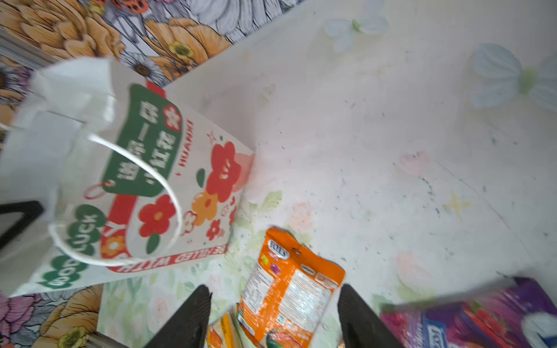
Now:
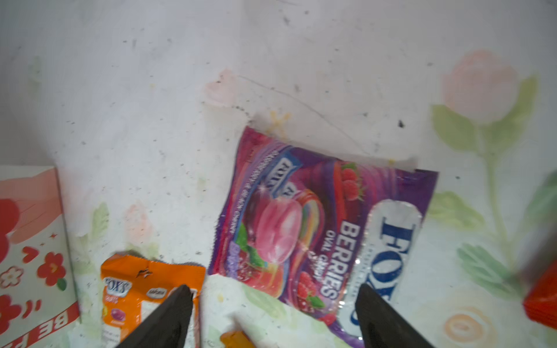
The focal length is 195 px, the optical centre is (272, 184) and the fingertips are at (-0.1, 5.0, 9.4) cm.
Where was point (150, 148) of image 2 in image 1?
[335, 174]
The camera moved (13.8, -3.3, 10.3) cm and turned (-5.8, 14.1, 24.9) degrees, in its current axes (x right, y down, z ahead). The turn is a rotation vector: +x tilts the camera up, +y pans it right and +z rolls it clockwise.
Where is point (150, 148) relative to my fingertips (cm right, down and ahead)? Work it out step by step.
Same point in image 1: (335, 174)
Lens distortion: small
Corrected for the turn = (335, 174) rotated by (5.8, -14.1, -24.9) degrees = (273, 140)
Parallax in x = 273 - 150 = 123 px
Pixels from centre = 273 - 272 = 1 px
Depth = (focal length · move right - pixels from centre · move ahead) / parallax = (195 · 13.8 - 1 · 10.3) / 123 = (2691 - 10.3) / 123 = 2680.7 / 123 = 21.8 cm
Right of the camera ≈ -13.7 cm
Down from the camera ≈ -3.7 cm
Offset = (right, down, depth) - fingertips = (-13.7, -3.7, 21.8) - (-0.1, 5.0, 9.4) = (-13.6, -8.7, 12.4) cm
Between the fingers? no
